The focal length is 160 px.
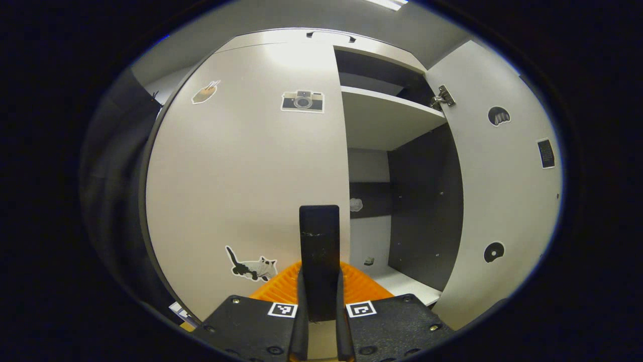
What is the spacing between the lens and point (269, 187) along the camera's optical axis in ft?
0.474

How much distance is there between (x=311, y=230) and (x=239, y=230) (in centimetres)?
7.7

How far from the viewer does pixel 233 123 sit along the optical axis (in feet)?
0.481

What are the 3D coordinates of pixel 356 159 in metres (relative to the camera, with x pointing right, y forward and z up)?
(0.115, 0.498, 0.088)

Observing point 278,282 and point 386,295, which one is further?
point 278,282

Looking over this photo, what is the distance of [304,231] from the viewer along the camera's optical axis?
0.361 ft

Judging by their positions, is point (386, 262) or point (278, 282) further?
point (386, 262)

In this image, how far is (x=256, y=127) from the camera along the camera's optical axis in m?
0.150

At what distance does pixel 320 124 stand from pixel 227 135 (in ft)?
0.329

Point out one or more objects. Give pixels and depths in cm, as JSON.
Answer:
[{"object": "black bar handle", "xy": [319, 237], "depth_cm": 11.0}]

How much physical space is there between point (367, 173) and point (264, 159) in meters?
0.409

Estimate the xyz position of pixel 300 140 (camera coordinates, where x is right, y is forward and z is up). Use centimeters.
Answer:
(-2.0, 15.5, 5.0)

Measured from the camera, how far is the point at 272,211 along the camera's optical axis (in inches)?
5.60

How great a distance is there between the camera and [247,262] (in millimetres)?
133

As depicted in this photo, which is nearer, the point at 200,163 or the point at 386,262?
the point at 200,163

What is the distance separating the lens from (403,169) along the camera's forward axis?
429mm

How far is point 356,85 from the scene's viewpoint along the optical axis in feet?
1.192

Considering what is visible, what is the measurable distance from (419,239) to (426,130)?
0.314 m
